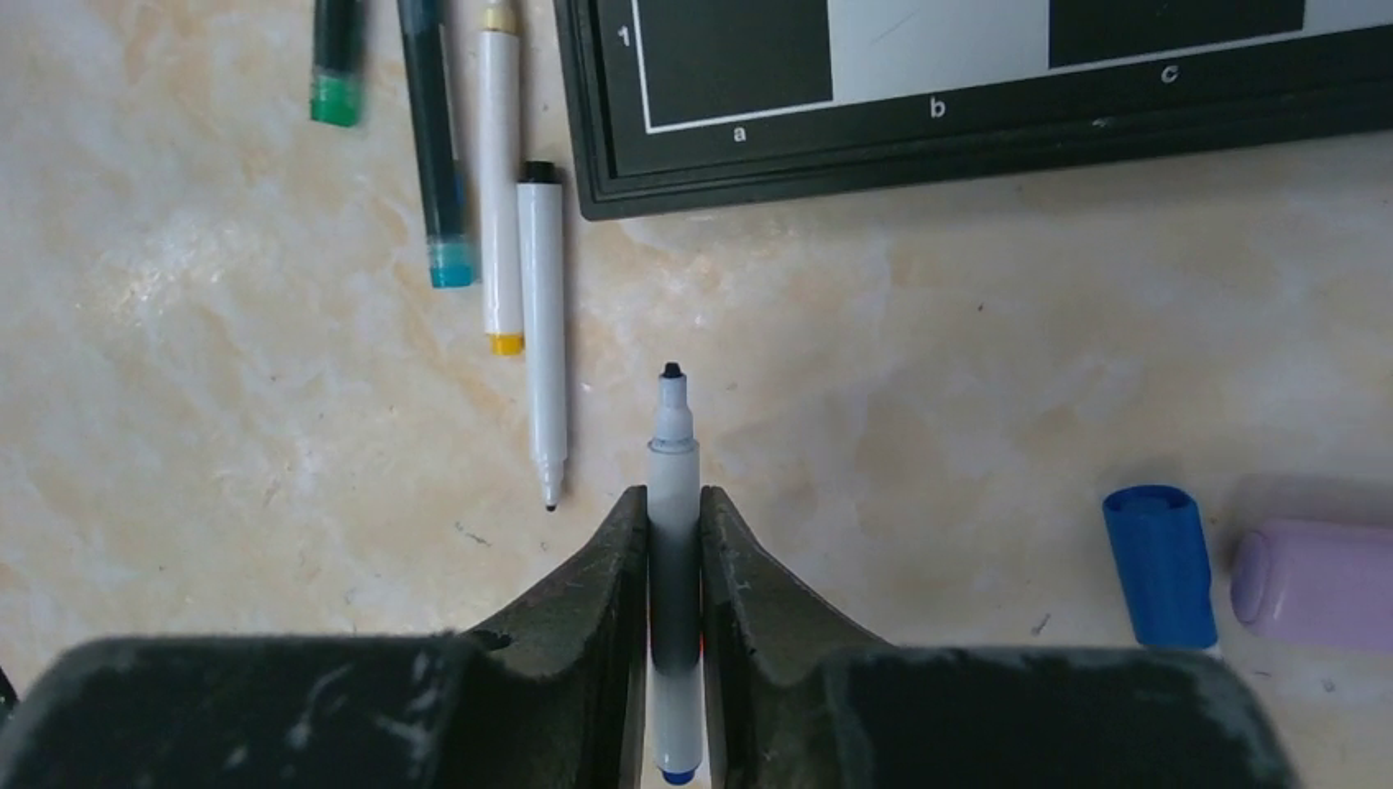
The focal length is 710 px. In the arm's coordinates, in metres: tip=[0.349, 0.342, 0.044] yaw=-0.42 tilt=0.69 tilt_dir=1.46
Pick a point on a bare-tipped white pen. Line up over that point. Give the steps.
Bare-tipped white pen: pixel (539, 189)
Where the gripper would land: (705, 461)
Offset right in the picture ≈ -0.036 m
Offset up in the picture ≈ 0.064 m
Picture right, in the arm's axes = (cos(yaw), sin(yaw)) = (cos(-0.42), sin(-0.42)) = (0.913, -0.408)
Picture up, in the arm's axes = (-sin(yaw), cos(yaw)) = (0.408, 0.913)
Move = offset right × picture right + offset up × picture up = -0.036 × (0.913, -0.408) + 0.064 × (0.408, 0.913) = (-0.007, 0.073) m
New position = tip + move = (0.349, 0.342) + (-0.007, 0.073) = (0.342, 0.415) m
Distance to move = √((-0.007)² + 0.073²) = 0.073 m
Lined up to begin with (within 0.02 m)? 0.073 ≥ 0.02, so no
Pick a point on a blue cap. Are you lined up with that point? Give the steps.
Blue cap: pixel (1153, 510)
Where the gripper would land: (705, 461)
Offset right in the picture ≈ 0.093 m
Offset up in the picture ≈ 0.002 m
Picture right, in the arm's axes = (cos(yaw), sin(yaw)) = (cos(-0.42), sin(-0.42)) = (0.913, -0.408)
Picture up, in the arm's axes = (-sin(yaw), cos(yaw)) = (0.408, 0.913)
Move = offset right × picture right + offset up × picture up = 0.093 × (0.913, -0.408) + 0.002 × (0.408, 0.913) = (0.086, -0.036) m
New position = tip + move = (0.349, 0.342) + (0.086, -0.036) = (0.435, 0.306) m
Distance to move = √(0.086² + (-0.036)²) = 0.093 m
Lined up (within 0.02 m)? 0.093 ≥ 0.02, so no
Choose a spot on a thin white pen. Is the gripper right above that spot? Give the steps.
Thin white pen: pixel (500, 138)
Where the gripper would land: (705, 461)
Offset right in the picture ≈ -0.047 m
Offset up in the picture ≈ 0.075 m
Picture right, in the arm's axes = (cos(yaw), sin(yaw)) = (cos(-0.42), sin(-0.42)) = (0.913, -0.408)
Picture up, in the arm's axes = (-sin(yaw), cos(yaw)) = (0.408, 0.913)
Move = offset right × picture right + offset up × picture up = -0.047 × (0.913, -0.408) + 0.075 × (0.408, 0.913) = (-0.012, 0.088) m
New position = tip + move = (0.349, 0.342) + (-0.012, 0.088) = (0.337, 0.430) m
Distance to move = √((-0.012)² + 0.088²) = 0.089 m
Lined up (within 0.02 m)? 0.089 ≥ 0.02, so no
